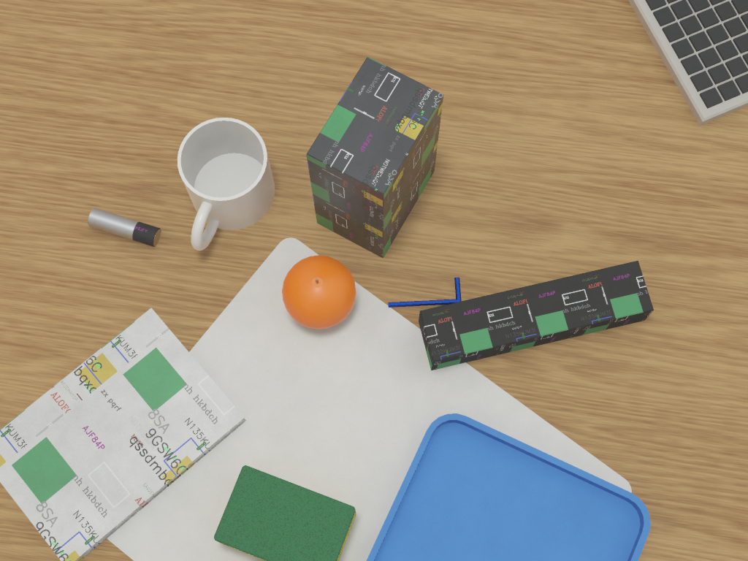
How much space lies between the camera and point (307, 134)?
1.09 m

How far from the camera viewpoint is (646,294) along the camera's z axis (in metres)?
1.00

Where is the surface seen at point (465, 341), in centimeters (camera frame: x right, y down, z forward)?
(8.0, 5.3, 98.8)

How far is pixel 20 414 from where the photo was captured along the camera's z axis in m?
0.99

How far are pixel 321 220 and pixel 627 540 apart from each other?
1.282 feet

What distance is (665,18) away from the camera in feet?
3.62

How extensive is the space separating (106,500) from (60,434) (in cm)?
7.1

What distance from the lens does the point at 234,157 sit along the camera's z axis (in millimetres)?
1076

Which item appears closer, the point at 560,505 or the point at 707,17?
the point at 560,505

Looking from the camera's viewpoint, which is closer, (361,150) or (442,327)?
(361,150)

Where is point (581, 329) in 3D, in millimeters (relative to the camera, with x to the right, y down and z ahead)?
(183, 44, 1003)

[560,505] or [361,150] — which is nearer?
[361,150]

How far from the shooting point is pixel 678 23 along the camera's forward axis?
1104 mm

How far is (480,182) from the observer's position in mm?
1072

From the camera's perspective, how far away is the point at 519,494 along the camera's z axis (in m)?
0.98

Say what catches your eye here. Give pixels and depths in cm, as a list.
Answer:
- box (375, 155): 90.2 cm
- battery (124, 227): 104.2 cm

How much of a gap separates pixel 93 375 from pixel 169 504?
0.13 meters

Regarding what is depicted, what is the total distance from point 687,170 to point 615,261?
116 mm
